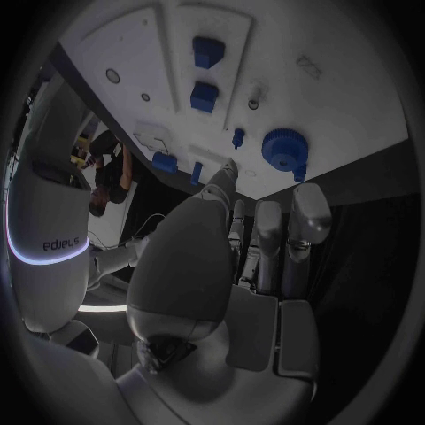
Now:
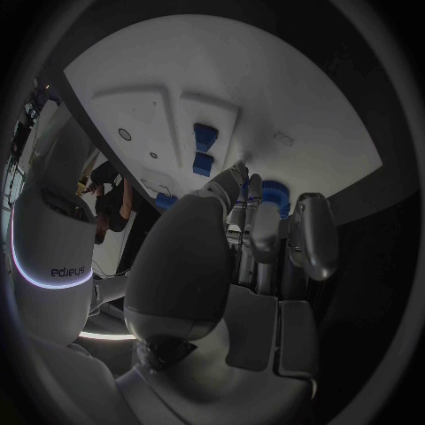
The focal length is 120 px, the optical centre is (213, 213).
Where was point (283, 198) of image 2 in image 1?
[302, 152]
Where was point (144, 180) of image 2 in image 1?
[137, 134]
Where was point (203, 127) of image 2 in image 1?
[205, 41]
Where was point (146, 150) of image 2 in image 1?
[137, 92]
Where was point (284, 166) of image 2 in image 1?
[307, 109]
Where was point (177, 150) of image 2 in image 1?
[173, 85]
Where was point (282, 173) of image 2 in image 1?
[303, 119]
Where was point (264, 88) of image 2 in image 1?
out of view
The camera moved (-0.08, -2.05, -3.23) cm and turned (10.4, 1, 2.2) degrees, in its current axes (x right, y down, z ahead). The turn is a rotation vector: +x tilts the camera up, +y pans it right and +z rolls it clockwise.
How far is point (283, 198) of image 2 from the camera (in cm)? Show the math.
Same point in image 1: (302, 152)
Lens distortion: too large to triangulate
Depth ~ 14.3 cm
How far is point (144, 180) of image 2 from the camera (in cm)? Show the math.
Same point in image 1: (137, 134)
Lens distortion: too large to triangulate
Depth ~ 21.5 cm
